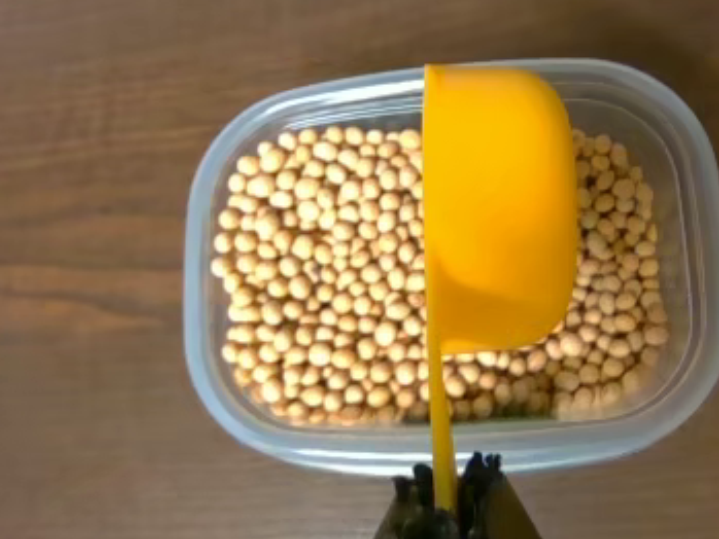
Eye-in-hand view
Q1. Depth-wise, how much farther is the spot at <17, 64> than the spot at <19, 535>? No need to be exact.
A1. 2 inches

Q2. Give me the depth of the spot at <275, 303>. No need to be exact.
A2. 8 inches

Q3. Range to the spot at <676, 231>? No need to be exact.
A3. 8 inches

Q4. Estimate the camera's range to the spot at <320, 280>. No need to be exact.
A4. 8 inches

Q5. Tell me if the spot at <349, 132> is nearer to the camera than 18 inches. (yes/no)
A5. yes

